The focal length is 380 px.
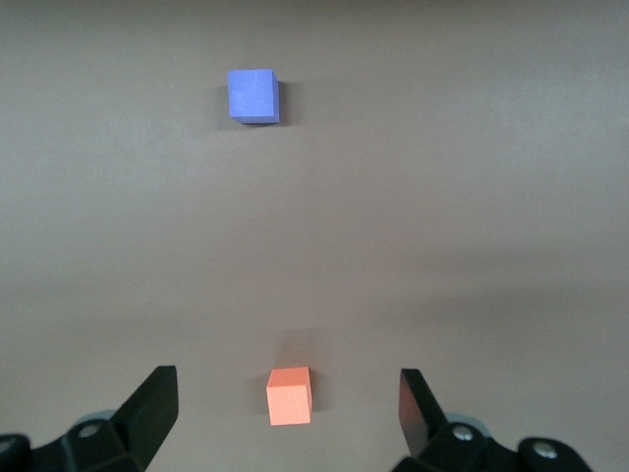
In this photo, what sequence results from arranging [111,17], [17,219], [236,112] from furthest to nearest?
1. [17,219]
2. [111,17]
3. [236,112]

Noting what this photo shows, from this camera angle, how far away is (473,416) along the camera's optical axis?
631 mm

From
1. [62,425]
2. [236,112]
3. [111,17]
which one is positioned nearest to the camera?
[236,112]

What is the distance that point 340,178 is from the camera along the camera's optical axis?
577 mm

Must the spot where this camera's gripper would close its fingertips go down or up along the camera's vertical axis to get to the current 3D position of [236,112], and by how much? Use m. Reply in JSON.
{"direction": "up", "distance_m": 0.227}

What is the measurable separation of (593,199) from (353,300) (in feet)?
1.30

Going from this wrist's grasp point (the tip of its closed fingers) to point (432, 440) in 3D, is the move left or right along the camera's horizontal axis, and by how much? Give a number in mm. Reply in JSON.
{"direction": "right", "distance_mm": 44}

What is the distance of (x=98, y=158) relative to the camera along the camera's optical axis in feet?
1.91

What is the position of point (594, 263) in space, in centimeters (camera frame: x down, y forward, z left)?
(4.0, 58.7, -43.2)

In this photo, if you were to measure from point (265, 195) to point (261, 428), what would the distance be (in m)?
0.40

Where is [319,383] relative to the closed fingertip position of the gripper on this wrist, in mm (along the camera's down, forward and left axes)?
(181, 465, -16)

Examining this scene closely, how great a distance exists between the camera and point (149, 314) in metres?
0.62

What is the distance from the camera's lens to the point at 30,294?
0.62 meters

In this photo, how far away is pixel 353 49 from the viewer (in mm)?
549

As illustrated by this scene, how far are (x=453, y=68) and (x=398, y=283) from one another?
1.083ft

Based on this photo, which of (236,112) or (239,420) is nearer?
(236,112)

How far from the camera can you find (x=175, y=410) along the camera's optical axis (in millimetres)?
158

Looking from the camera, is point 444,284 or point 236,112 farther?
point 444,284

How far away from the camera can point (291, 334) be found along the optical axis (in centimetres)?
61.7

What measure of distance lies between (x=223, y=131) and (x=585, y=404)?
2.396ft

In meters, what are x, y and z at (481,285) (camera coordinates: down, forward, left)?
(0.076, 0.597, -0.258)

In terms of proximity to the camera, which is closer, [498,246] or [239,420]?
[498,246]

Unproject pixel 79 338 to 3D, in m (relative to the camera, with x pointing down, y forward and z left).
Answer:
(0.168, 0.627, 0.396)

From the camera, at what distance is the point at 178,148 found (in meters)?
0.58

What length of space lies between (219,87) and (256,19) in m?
0.11

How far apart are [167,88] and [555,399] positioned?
0.79 m

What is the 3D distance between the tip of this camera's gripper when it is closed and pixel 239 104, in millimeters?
427
